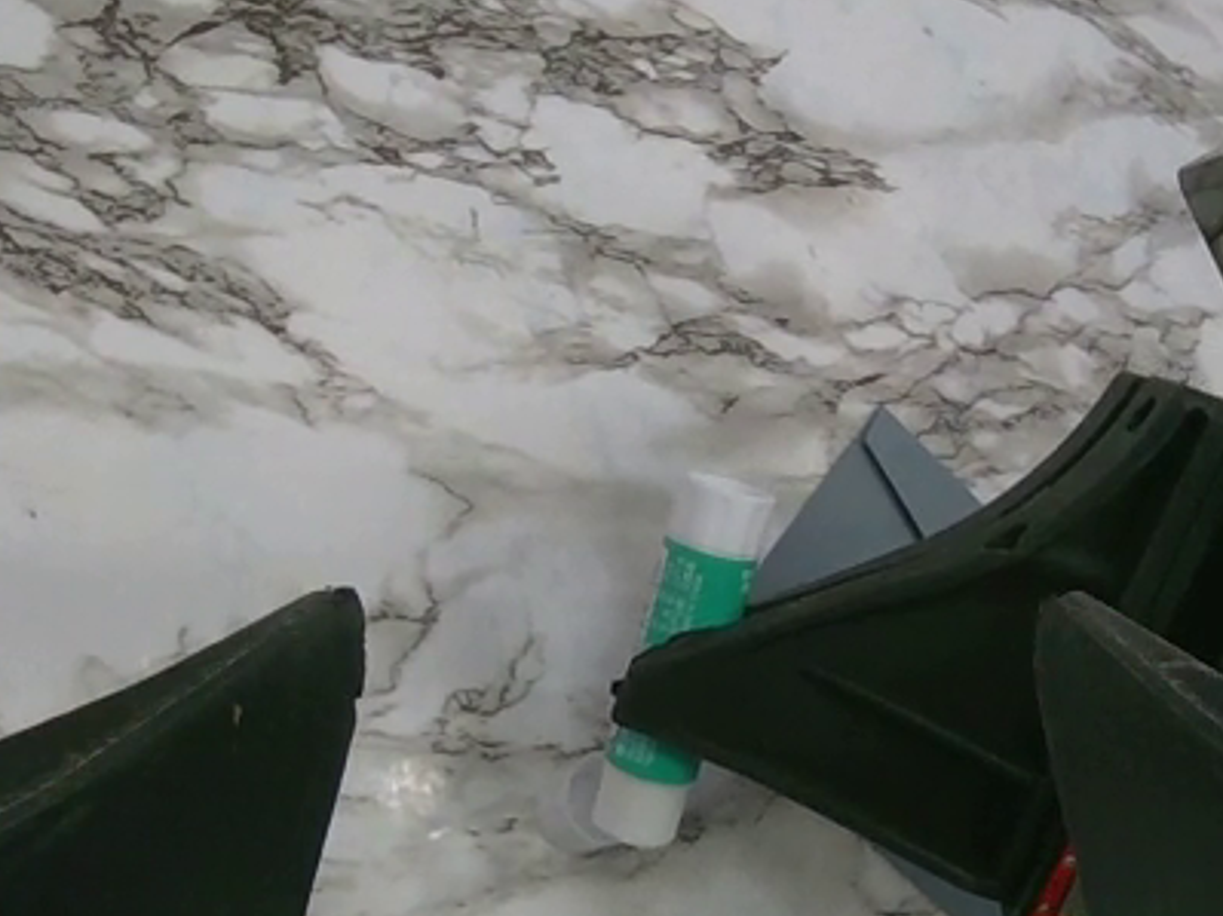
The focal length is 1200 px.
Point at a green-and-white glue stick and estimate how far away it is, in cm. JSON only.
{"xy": [721, 519], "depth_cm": 23.1}
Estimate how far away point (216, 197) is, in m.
0.287
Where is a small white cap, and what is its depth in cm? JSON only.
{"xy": [639, 813], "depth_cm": 23.9}
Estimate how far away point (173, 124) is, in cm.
28.8
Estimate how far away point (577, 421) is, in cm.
31.4
